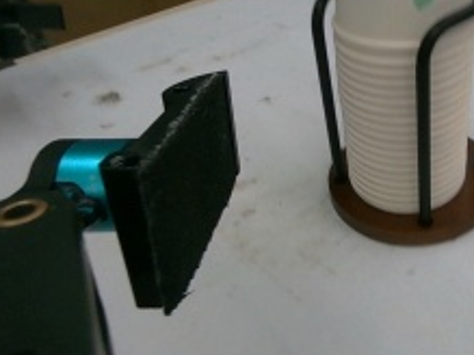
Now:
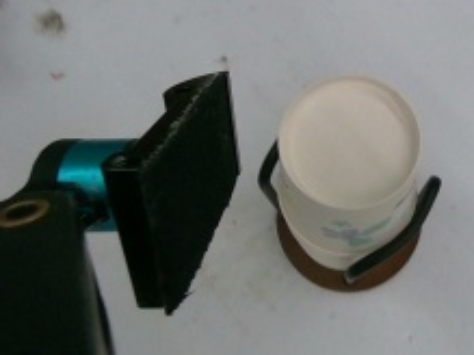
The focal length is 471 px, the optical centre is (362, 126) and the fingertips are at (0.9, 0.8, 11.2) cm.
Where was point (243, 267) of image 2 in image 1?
[291, 238]
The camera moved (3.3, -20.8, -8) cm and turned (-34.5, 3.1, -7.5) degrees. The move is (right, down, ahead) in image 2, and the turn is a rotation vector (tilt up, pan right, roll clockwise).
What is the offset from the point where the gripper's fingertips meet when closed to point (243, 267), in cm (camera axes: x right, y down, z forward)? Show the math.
In image 1: (291, 238)
Lens distortion: small
Without the rotation = (291, 238) rotated by (34.5, -3.1, 7.5) degrees = (265, -69)
Parallax in y = -69 - 267 = -336 px
Pixels from centre = -69 - 126 = -195 px
Depth = (focal length * move down - pixels from centre * move ahead) / parallax = (471 * (-20.8) - (-195) * (-8)) / (-336) = (-9796.8 - 1560) / (-336) = -11356.8 / (-336) = 33.8 cm
Right of the camera = (x - centre x) * depth / focal length = (243 - 362) * 33.8 / 471 = -8.5 cm
Down from the camera = (y - centre y) * depth / focal length = (267 - 126) * 33.8 / 471 = 10.1 cm
From the fingertips = (right, down, depth) - fingertips = (-8.5, 10.1, 33.8) - (0.9, 0.8, 11.2) = (-9.4, 9.3, 22.6) cm
If I closed now, would that point be between the fingertips? no
